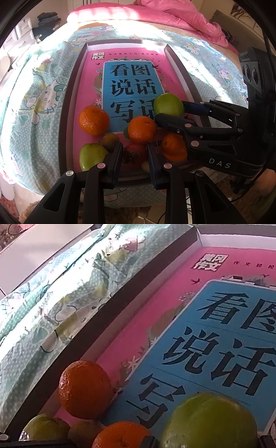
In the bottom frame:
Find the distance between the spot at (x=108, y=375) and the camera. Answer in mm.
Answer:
approximately 214 mm
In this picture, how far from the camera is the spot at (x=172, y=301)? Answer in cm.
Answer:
approximately 24.3 cm
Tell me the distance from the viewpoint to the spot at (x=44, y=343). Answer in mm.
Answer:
approximately 293 mm
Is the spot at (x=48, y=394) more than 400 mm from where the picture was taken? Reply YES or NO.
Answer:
NO
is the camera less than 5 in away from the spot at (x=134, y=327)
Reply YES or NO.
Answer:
NO
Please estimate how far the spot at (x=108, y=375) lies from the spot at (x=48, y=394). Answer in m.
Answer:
approximately 0.058 m
